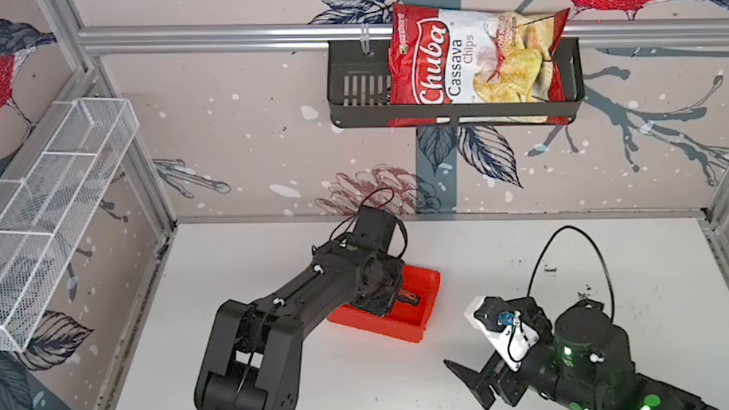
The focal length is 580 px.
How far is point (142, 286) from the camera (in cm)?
119.2
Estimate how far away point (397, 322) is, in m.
1.004
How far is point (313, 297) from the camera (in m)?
0.670
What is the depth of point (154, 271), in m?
1.215
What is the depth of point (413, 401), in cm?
96.0
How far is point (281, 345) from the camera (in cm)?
58.4
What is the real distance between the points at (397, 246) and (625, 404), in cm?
42.5
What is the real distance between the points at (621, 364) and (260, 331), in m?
0.376
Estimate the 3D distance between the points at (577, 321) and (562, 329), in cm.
1.9
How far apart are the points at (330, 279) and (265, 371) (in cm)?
16.4
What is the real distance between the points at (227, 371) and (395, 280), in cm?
40.3
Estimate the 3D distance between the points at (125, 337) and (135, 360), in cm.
10.6
